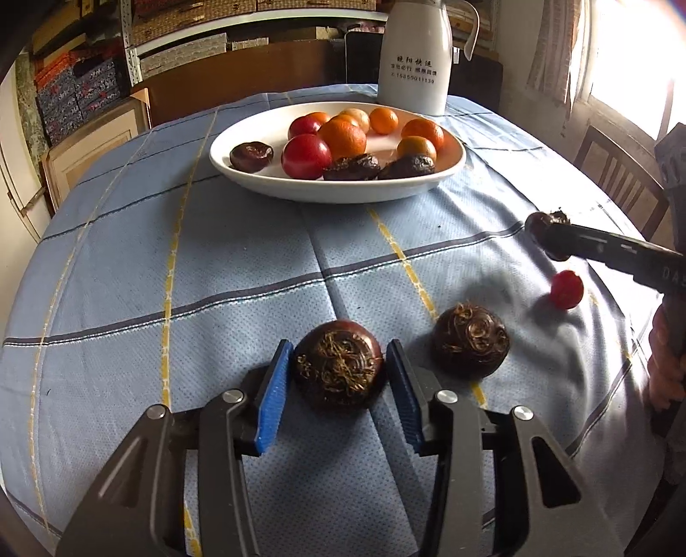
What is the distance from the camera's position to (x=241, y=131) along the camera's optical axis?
256mm

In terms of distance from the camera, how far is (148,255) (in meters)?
0.173

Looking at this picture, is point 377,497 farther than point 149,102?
No

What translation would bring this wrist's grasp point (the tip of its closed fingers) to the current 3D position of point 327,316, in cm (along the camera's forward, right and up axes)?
(1.3, -0.6, 1.6)

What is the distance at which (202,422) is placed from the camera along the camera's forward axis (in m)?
0.061

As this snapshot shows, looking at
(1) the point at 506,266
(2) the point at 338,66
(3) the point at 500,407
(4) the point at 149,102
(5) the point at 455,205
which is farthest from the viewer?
(2) the point at 338,66

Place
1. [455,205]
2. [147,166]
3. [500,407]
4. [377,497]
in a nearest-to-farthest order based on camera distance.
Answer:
[377,497] → [500,407] → [455,205] → [147,166]

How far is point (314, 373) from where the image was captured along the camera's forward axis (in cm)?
10.2

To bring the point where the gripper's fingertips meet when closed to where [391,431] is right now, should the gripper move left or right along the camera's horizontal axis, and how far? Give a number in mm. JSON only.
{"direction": "right", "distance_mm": 24}

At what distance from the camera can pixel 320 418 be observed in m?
0.108

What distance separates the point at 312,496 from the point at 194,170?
0.321 metres

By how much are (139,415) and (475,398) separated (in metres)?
0.179

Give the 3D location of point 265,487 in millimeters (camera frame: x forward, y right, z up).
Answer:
(86, -32, -90)

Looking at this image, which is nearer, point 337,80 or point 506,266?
point 506,266

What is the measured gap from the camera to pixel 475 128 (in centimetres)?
38.5

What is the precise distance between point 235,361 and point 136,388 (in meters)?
0.068

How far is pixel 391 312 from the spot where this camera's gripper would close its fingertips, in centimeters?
3.8

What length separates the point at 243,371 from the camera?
12.1 centimetres

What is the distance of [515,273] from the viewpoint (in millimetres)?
165

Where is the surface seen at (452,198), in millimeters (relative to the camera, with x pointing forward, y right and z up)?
(217, 103, 76)

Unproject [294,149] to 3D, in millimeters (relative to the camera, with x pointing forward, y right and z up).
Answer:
(185, -35, 103)

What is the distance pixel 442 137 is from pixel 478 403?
245 mm

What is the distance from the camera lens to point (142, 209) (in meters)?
0.213

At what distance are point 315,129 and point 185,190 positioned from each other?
0.480 feet

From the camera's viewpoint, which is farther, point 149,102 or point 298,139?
point 149,102

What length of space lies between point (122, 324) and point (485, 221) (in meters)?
0.296

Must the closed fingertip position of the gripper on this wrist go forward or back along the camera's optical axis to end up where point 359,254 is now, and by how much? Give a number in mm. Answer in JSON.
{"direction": "forward", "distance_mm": 42}
